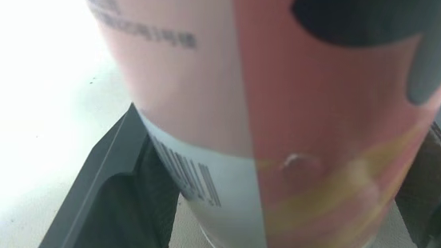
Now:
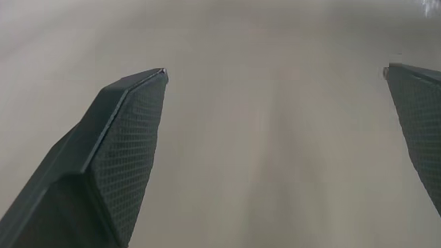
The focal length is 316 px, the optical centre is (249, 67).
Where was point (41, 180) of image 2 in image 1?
on the gripper
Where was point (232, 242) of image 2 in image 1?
out of view
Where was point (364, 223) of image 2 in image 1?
out of view
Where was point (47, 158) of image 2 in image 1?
on the gripper
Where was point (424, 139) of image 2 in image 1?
on the gripper
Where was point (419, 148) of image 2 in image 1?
on the gripper
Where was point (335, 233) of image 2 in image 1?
out of view
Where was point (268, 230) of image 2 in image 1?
out of view
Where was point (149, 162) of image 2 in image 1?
on the gripper
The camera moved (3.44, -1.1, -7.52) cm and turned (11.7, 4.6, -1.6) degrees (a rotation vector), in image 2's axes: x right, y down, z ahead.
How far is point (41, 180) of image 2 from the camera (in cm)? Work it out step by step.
In image 1: it moves with the camera, so can't triangulate
Depth by eye ≈ 5.5 cm
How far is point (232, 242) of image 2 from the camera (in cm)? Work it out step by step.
In image 1: out of view, so can't triangulate
Depth by eye ≈ 13.0 cm
